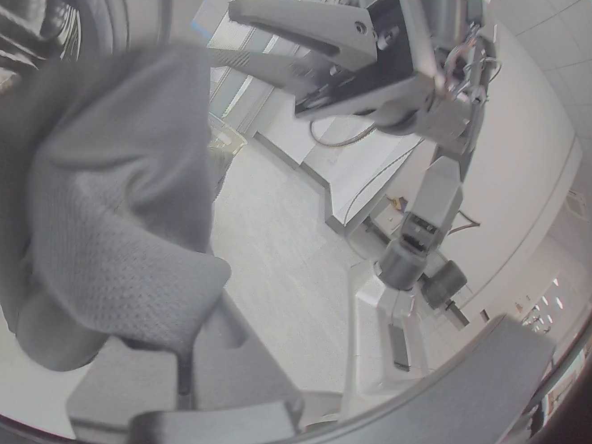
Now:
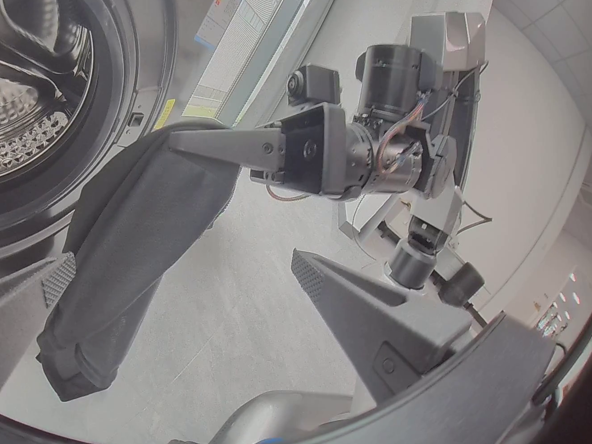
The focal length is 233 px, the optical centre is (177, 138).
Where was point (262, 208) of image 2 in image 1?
[250, 200]
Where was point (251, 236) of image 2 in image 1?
[239, 228]
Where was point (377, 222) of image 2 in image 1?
[362, 218]
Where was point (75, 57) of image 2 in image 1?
[62, 41]
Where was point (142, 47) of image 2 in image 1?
[134, 30]
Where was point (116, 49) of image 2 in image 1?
[105, 31]
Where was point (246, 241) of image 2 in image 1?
[234, 233]
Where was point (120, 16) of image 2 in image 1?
out of view
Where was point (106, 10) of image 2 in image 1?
out of view
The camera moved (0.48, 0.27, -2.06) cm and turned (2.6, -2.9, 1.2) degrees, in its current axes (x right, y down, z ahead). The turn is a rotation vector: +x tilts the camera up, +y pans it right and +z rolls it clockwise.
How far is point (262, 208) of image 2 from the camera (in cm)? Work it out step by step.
Match in image 1: (250, 200)
Lens distortion: small
Without the rotation = (250, 200) rotated by (-2.6, 2.9, -1.2) degrees = (266, 211)
Shift in x = 266 - 262 = 4 px, too small to triangulate
Estimated depth ≈ 127.7 cm
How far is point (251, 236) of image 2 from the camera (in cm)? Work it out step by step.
Match in image 1: (239, 228)
Lens distortion: too large to triangulate
Estimated depth ≈ 100.1 cm
